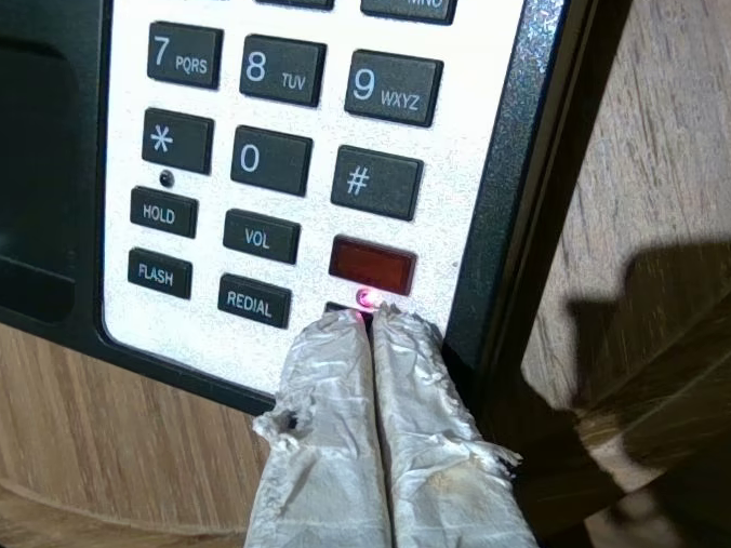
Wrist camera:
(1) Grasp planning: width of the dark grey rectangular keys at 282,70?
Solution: 0.4 inches
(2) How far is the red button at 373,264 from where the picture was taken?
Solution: 4.8 inches
